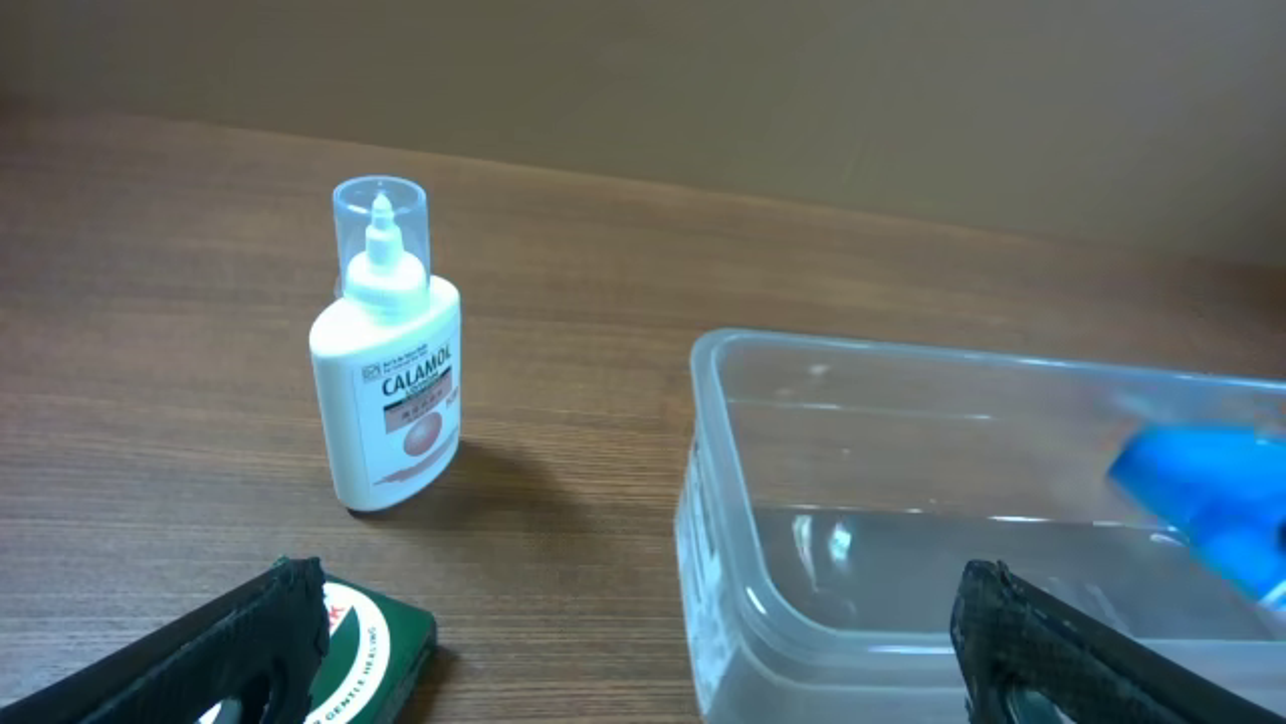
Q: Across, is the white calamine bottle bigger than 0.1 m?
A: no
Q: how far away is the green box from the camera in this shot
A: 0.211 m
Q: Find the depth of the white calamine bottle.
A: 0.233 m
